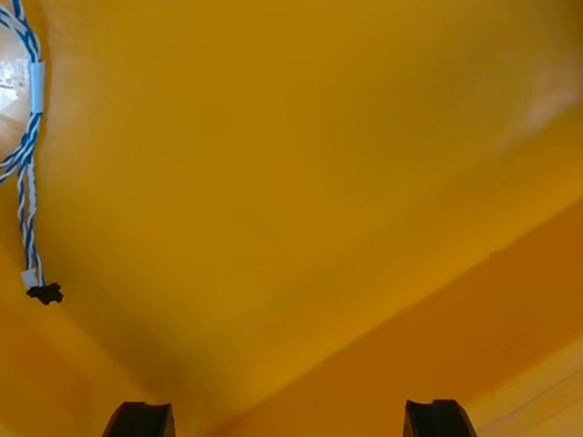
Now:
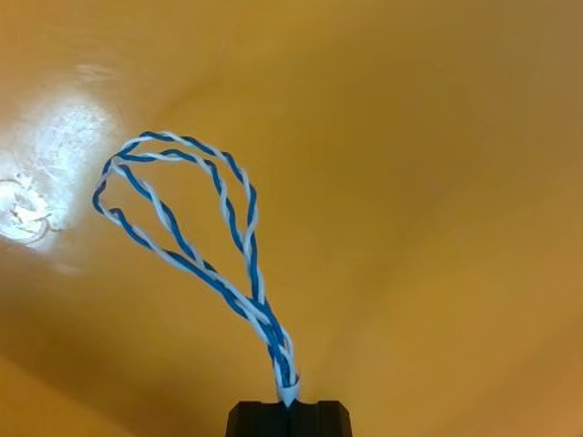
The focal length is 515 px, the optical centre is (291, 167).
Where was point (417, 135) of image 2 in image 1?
[278, 78]
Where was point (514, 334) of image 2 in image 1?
[326, 245]
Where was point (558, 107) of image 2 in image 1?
[377, 81]
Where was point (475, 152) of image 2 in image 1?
[317, 100]
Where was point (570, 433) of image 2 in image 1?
[356, 334]
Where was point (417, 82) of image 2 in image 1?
[284, 40]
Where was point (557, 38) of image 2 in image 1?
[382, 33]
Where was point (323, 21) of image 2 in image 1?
out of view
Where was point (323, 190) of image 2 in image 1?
[206, 102]
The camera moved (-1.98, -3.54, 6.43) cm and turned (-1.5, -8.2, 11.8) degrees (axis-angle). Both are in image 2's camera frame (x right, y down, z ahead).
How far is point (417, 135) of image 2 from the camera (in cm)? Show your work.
In image 1: (278, 78)
Lens distortion: small
Without the rotation = (278, 78) rotated by (1.5, 8.2, -11.8) degrees = (332, 61)
Shift in x = 332 − 417 = -85 px
Pixels from centre = 332 − 291 = 41 px
Depth = (focal length × move right − pixels from centre × move ahead) / shift = (515 × (-1.98) − 41 × 6.43) / (-85) = (-1019.7 − 263.63) / (-85) = -1283.33 / (-85) = 15.1 cm
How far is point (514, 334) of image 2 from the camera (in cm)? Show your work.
In image 1: (326, 245)
Lens distortion: small
Without the rotation = (326, 245) rotated by (1.5, 8.2, -11.8) degrees = (415, 216)
Shift in y = 216 − 334 = -118 px
Pixels from centre = 216 − 167 = 49 px
Depth = (focal length × move down − pixels from centre × move ahead) / shift = (515 × (-3.54) − 49 × 6.43) / (-118) = (-1823.1 − 315.07) / (-118) = -2138.17 / (-118) = 18.1 cm
